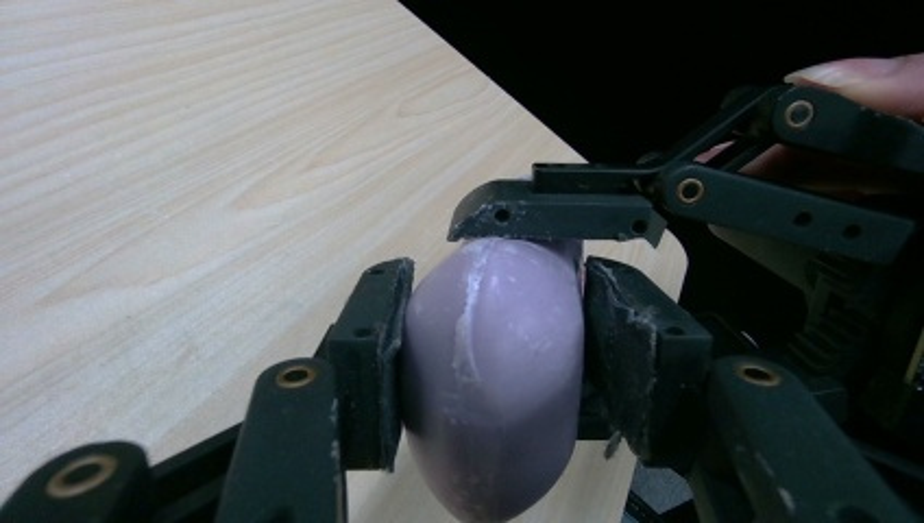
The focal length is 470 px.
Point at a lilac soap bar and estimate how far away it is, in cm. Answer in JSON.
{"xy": [491, 354], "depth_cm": 7.2}
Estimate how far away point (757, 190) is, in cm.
9.3
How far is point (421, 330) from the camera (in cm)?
8.0
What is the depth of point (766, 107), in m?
0.092
